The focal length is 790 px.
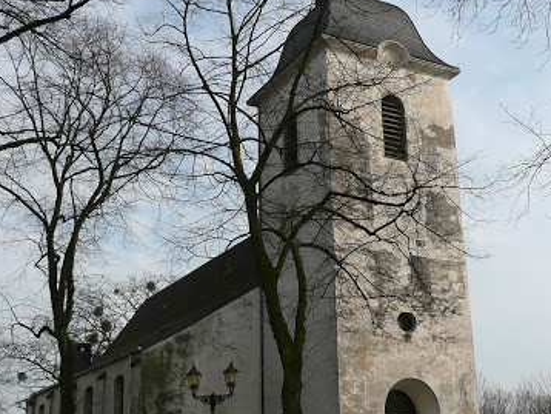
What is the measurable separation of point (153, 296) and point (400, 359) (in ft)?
76.2

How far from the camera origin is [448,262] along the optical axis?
2606cm

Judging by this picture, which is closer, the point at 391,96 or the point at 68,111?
the point at 68,111

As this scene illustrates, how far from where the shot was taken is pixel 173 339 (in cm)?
2481

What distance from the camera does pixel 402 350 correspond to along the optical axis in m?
24.5

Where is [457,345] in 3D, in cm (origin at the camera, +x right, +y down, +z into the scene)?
(586, 446, 2556)

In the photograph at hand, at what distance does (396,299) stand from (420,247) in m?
1.98

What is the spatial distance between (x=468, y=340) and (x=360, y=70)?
951 cm

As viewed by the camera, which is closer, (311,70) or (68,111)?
(68,111)

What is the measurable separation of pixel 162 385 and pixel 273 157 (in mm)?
8948

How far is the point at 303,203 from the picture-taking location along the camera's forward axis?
2634 cm

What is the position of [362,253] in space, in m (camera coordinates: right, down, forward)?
(2.69, 1.43, 24.62)

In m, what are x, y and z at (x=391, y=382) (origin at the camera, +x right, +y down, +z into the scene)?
(3.51, 5.31, 23.99)

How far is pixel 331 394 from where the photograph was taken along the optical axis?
23.4 meters

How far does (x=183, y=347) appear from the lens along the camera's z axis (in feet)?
81.6

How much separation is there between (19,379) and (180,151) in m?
28.9

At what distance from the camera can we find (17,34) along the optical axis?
43.6 ft

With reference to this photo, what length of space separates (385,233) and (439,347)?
13.1ft

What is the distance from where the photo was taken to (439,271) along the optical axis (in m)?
25.8

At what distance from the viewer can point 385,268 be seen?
24.9 meters
